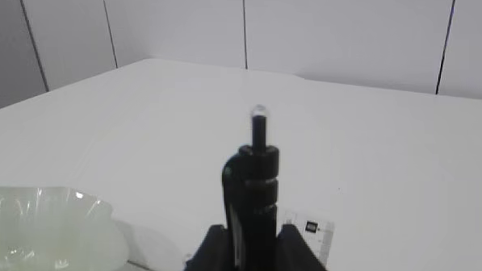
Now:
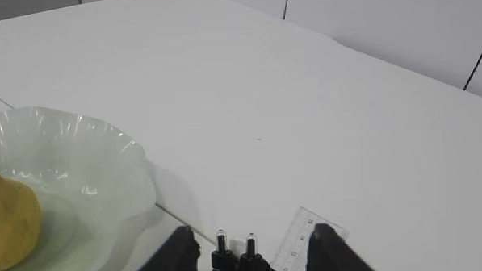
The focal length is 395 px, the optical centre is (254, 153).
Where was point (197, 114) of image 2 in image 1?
[171, 168]
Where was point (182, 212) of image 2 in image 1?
[164, 266]
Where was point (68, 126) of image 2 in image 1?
[27, 204]
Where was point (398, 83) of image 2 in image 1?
[369, 101]
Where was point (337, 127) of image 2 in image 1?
[317, 150]
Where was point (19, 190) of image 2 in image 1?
out of view
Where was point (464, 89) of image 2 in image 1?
[436, 93]
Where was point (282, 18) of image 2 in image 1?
[245, 68]
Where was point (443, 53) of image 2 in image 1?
[405, 65]
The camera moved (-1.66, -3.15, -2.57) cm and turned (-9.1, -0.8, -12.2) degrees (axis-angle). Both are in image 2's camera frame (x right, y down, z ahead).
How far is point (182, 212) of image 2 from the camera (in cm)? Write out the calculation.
Match in image 1: (164, 266)
Lens distortion: small
Corrected for the turn = (164, 266) rotated by (9.1, 0.8, 12.2) degrees = (158, 181)
Disparity in y = 181 − 212 = -31 px
Pixels from centre = 181 − 153 = 28 px
Depth = (focal length × move down − pixels from centre × move ahead) / disparity = (395 × (-3.15) − 28 × (-2.57)) / (-31) = (-1244.25 − (-71.96)) / (-31) = -1172.29 / (-31) = 37.8 cm
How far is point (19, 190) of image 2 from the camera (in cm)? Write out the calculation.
Match in image 1: out of view, so can't triangulate
Depth ≈ 30.0 cm
